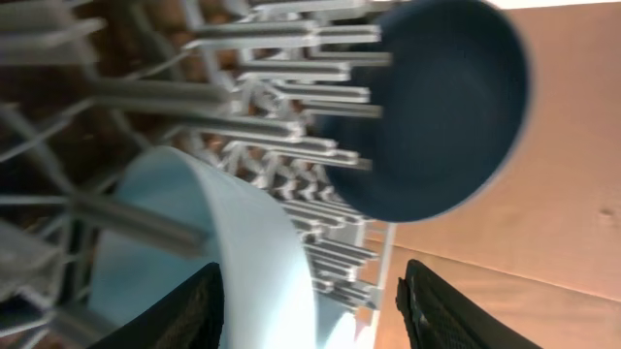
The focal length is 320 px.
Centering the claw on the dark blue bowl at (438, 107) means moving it 0.118 metres to the right and 0.007 metres up.
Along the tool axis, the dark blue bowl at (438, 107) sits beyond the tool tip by 0.215 metres.
